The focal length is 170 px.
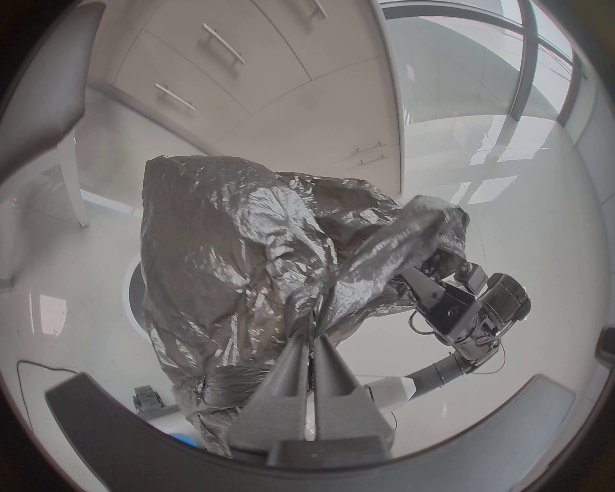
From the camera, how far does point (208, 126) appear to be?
0.452 meters

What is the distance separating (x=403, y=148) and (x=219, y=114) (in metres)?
0.732

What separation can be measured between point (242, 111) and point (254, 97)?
0.067 meters

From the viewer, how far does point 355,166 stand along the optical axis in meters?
0.714

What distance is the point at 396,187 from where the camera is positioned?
2.831 feet

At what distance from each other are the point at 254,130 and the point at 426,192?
96.8 cm

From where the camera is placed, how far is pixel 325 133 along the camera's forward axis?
535 millimetres

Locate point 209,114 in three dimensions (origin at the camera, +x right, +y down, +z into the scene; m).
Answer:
(-0.327, -0.440, 0.405)

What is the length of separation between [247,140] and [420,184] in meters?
0.975

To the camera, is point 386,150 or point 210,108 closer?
point 210,108

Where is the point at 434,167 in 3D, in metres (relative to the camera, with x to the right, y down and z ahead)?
(0.799, -0.499, 0.822)

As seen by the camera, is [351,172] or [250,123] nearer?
[250,123]

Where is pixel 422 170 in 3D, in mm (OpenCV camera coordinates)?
(725, -484, 860)

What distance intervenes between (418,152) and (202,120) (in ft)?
3.954

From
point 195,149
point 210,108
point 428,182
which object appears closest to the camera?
point 210,108

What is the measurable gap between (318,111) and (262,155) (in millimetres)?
296

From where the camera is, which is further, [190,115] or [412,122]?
[412,122]

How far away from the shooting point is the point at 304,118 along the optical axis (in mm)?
473

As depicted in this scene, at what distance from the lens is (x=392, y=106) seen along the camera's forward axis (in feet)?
1.310

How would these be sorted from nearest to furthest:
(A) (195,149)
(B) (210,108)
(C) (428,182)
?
1. (B) (210,108)
2. (A) (195,149)
3. (C) (428,182)

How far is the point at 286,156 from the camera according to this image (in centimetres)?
64.9

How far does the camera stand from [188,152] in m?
0.550

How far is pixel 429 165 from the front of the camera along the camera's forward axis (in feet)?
2.757
